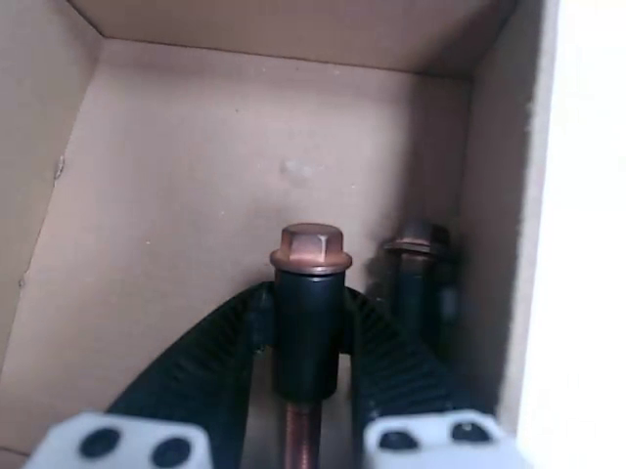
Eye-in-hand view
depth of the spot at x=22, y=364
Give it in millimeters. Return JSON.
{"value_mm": 180}
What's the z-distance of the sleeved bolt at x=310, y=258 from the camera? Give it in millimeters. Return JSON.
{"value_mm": 120}
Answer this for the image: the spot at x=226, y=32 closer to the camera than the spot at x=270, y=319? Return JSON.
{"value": false}
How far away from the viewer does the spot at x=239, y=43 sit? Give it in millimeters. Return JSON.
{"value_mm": 193}
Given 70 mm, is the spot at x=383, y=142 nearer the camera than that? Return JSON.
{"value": false}
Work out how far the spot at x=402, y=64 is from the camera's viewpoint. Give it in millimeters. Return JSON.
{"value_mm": 189}
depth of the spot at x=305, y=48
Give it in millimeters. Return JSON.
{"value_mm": 188}
